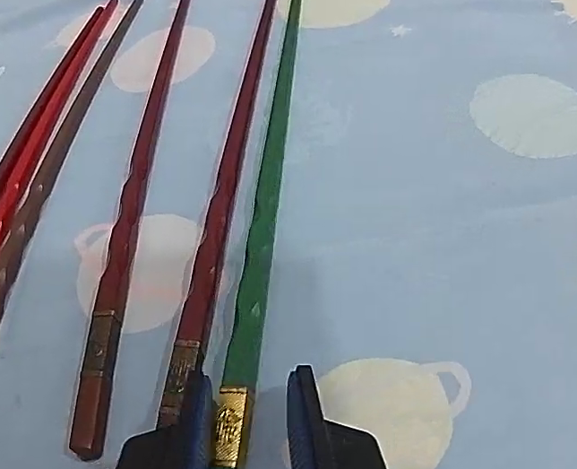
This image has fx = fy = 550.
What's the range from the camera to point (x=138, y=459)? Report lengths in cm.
That's 8.3 cm.
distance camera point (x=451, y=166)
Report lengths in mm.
Close to 168 mm.
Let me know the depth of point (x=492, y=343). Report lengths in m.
0.130 m from the camera.
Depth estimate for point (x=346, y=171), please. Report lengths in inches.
I'd say 6.8 in.
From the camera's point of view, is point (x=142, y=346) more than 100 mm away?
Yes
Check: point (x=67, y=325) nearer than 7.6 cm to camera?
No
